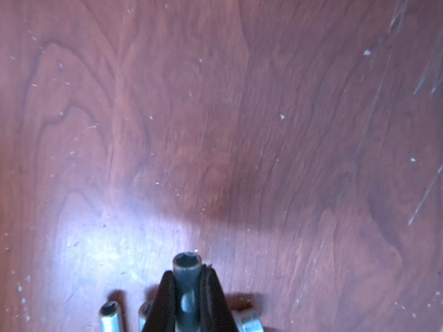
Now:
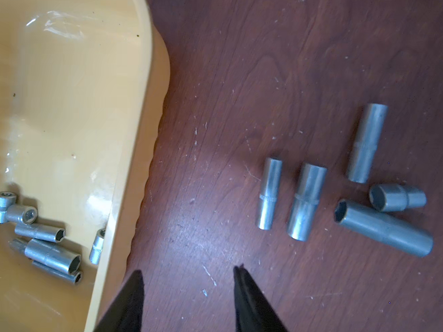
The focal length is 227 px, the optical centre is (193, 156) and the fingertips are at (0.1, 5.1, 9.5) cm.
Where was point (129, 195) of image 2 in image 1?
out of view
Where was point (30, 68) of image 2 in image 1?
out of view
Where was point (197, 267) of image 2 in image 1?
out of view
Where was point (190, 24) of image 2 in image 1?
out of view
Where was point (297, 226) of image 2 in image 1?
out of view
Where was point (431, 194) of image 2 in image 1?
[275, 307]
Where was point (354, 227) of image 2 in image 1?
out of view
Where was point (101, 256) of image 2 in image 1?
out of view
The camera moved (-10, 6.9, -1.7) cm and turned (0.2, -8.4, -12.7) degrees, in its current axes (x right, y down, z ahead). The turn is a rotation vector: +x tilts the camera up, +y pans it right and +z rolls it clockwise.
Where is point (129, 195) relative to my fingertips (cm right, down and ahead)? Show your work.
In image 1: out of view, so can't triangulate
Depth by eye: about 13.1 cm
Right of the camera: about -3.7 cm
Down from the camera: about 2.1 cm
From the fingertips = (right, down, depth) - fingertips = (-3.7, 2.1, 13.1) - (0.1, 5.1, 9.5) = (-3.8, -3.0, 3.6) cm
Between the fingers? no
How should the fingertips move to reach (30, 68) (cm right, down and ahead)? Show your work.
In image 1: out of view, so can't triangulate
Depth by eye: about 19.2 cm
Right of the camera: about -13.8 cm
Down from the camera: about -6.9 cm
From the fingertips = (right, down, depth) - fingertips = (-13.8, -6.9, 19.2) - (0.1, 5.1, 9.5) = (-13.9, -12.0, 9.7) cm
Between the fingers? no
